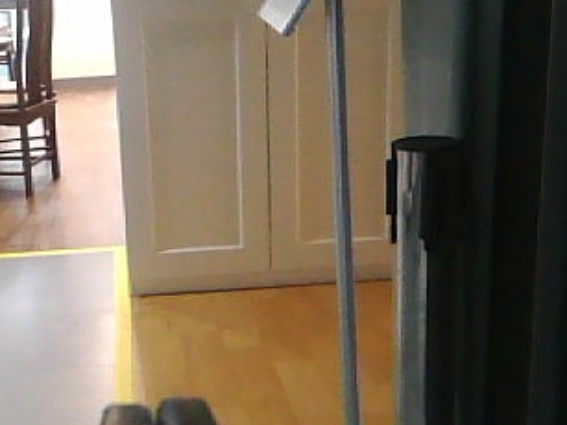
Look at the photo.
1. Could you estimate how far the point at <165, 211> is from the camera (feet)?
10.4
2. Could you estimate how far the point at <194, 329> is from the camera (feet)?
9.5
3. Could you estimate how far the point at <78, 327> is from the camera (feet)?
9.6
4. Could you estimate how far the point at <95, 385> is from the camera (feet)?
8.2
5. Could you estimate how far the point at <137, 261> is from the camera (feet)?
10.5
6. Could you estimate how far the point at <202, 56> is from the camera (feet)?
9.9
